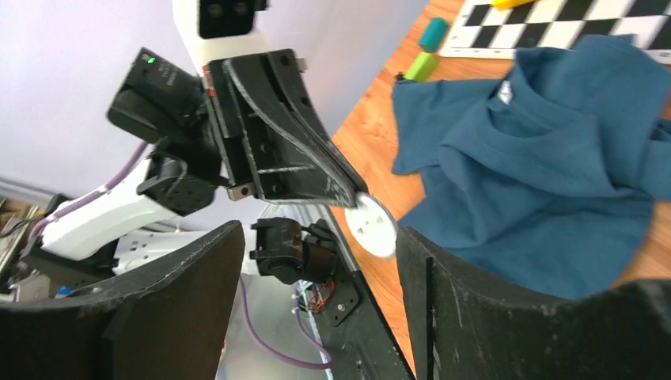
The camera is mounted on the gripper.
Query: Tell me how far into the scene the spot at pixel (589,81) sits, measured from the camera. Give it in inches. Roughly is fine.
Result: About 12 inches from the camera.
Query: the spot at pixel (513,125) or the spot at pixel (136,338) nearer to camera
Result: The spot at pixel (136,338), I think.
Query: Of the spot at pixel (613,260) and the spot at pixel (50,217), which lies nearer to the camera?
Result: Pretty sure it's the spot at pixel (613,260).
Query: What's the range from the camera to the spot at pixel (163,197)? Give it in inches. Roughly is fine.
Result: 14 inches from the camera.
Query: Tell me the distance from the camera to the spot at pixel (636,172). Give it in inches. Roughly is fine.
Result: That's 11 inches.
Query: Work out how far the spot at pixel (163,197) is from the spot at pixel (589,81). Give it in inches. Roughly is fine.
Result: 17 inches
